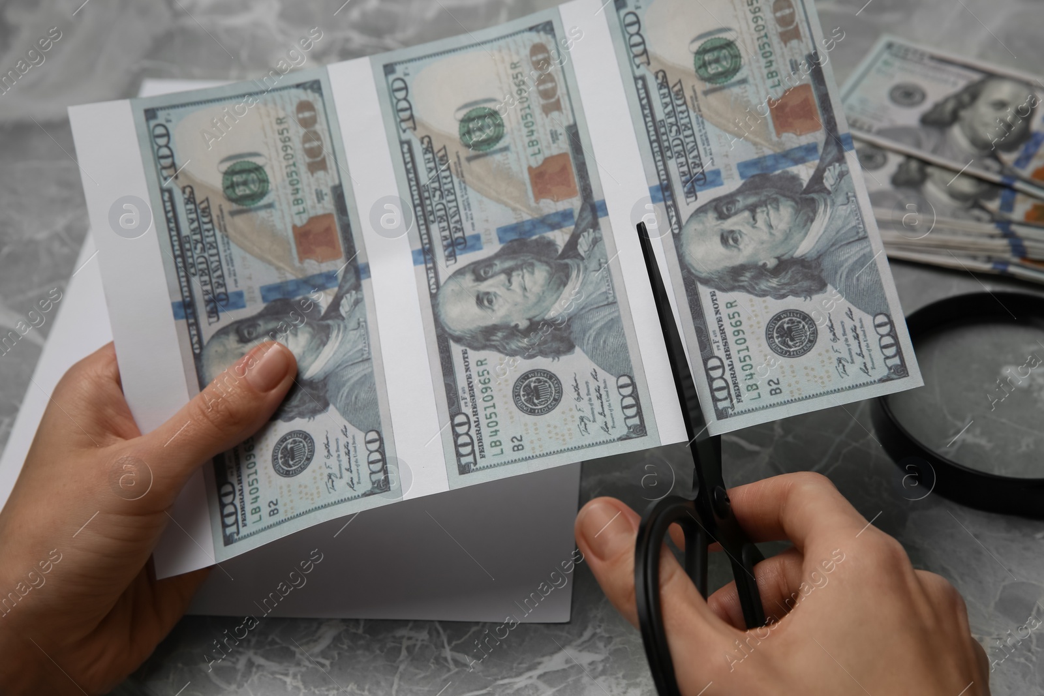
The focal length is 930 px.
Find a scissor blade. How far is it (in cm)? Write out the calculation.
Position in the image: (673, 341)
Opposite edges: (640, 222), (697, 435)
Size in pixels = sqrt((697 - 640)**2 + (435 - 222)**2) = 220 px
Actual size ~ 6.6 cm
Depth = focal length * actual size / size in pixels = 930 * 6.6 / 220 = 27.9 cm
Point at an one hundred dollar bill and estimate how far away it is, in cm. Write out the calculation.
Position in the image: (274, 287)
Opposite edges: (232, 87), (316, 521)
Size in pixels = sqrt((316 - 232)**2 + (521 - 87)**2) = 442 px
Actual size ~ 15.0 cm
Depth = focal length * actual size / size in pixels = 930 * 15.0 / 442 = 31.6 cm
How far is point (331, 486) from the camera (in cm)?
29.7
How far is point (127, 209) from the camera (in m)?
0.32
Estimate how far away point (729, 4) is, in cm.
31.0
